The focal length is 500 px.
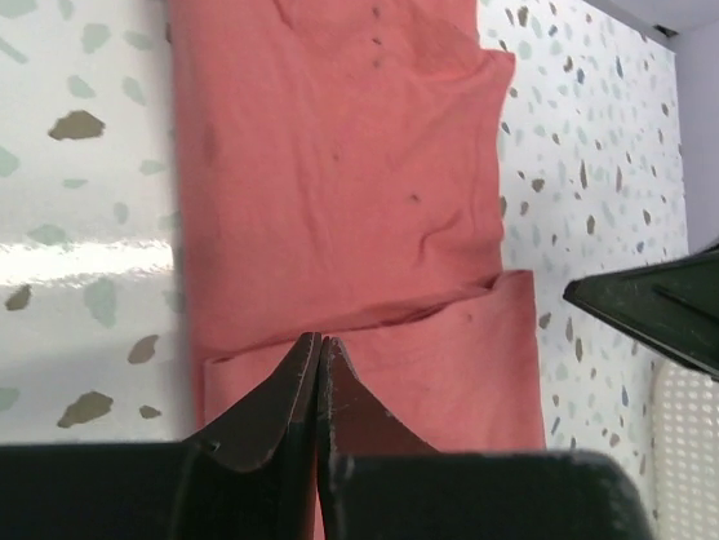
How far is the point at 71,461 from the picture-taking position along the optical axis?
0.032 m

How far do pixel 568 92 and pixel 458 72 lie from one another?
0.163m

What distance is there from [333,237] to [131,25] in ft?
0.421

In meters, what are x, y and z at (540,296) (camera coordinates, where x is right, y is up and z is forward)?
(0.141, -0.021, 0.395)

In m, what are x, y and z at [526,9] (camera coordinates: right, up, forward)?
(0.133, 0.207, 0.397)

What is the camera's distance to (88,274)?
18.9 cm

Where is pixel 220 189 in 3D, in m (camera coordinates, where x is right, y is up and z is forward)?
(-0.060, 0.035, 0.214)

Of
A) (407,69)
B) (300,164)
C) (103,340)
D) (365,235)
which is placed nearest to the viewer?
(103,340)

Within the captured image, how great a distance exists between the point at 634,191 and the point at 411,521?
0.573 m

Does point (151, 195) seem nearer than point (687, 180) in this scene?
Yes

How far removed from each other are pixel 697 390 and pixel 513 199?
0.289m

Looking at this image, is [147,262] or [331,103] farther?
[331,103]

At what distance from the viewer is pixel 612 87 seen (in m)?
0.495

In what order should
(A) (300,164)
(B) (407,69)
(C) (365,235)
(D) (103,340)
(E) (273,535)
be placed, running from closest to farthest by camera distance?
1. (E) (273,535)
2. (D) (103,340)
3. (A) (300,164)
4. (C) (365,235)
5. (B) (407,69)

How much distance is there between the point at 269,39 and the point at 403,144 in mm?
98

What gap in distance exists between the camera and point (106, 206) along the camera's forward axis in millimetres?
193

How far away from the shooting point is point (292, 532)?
0.067 m

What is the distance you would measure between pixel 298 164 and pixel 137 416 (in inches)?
5.22

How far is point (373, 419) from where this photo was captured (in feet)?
0.278

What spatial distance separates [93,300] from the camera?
0.623ft

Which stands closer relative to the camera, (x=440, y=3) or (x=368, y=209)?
(x=368, y=209)

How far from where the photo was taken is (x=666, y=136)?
1.917ft

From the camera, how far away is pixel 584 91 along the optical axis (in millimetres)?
455
